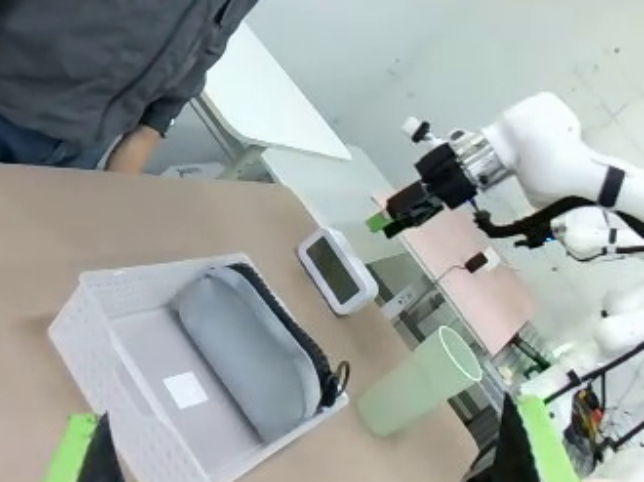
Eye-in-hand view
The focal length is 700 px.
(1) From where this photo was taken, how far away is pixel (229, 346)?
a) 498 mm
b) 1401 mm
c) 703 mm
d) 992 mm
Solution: c
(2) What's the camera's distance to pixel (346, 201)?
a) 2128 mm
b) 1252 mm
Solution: a
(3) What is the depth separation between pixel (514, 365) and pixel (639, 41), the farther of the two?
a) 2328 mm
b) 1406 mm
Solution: b
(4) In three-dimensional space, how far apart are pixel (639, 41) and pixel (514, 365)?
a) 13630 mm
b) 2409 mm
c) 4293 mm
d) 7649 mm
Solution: b
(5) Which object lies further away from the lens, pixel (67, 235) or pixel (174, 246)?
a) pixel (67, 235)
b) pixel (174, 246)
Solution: b
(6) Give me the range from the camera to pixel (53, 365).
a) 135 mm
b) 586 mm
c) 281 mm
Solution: b
